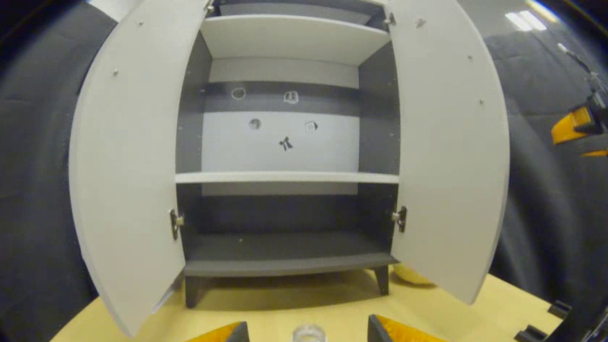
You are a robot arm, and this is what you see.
<question>Give me the range from the camera to the cabinet seen at x=287, y=132. Answer in inches. Digits only.</question>
<answer>28.8</answer>
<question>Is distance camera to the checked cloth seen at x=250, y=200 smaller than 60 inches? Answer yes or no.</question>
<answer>No checked cloth in this image.</answer>
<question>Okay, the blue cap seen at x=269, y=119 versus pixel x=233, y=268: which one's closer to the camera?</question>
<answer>No blue cap in this image.</answer>
